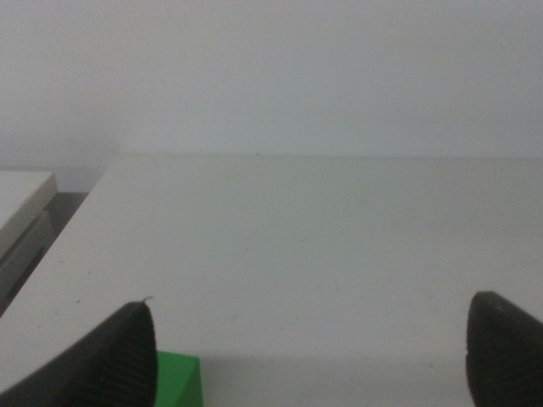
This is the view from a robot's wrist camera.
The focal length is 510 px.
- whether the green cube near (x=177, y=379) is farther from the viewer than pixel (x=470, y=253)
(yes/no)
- No.
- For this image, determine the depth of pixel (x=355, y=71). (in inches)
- 23.9 in or so.
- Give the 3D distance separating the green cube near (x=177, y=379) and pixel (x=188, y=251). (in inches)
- 8.1 in or so.
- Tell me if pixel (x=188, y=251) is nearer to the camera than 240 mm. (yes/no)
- No.
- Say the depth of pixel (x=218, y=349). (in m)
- About 0.361 m.
